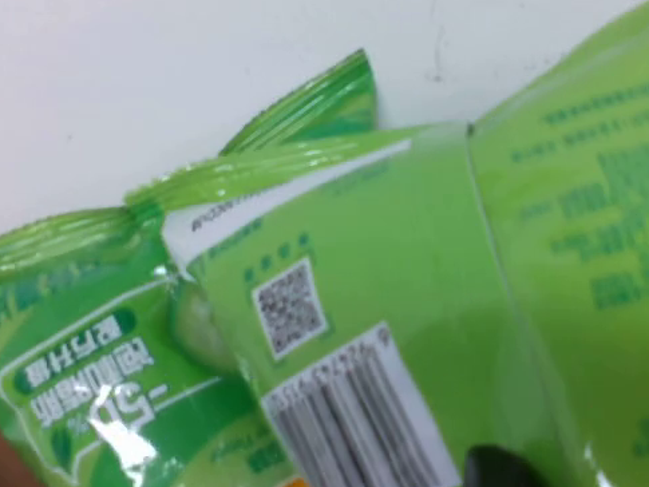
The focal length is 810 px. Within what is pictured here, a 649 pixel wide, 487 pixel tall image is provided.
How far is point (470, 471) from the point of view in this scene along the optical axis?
0.104 metres

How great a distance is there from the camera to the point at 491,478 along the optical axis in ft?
0.332

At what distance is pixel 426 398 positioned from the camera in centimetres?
11.6

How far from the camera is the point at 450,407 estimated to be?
0.377 ft

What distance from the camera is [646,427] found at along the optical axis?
9.9cm

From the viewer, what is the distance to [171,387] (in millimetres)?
150
